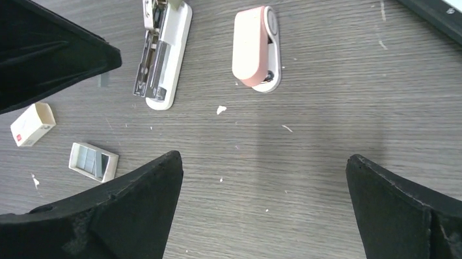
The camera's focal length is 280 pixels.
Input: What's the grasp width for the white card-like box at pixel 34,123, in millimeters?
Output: 35 mm
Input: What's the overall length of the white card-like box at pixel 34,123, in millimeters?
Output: 58 mm
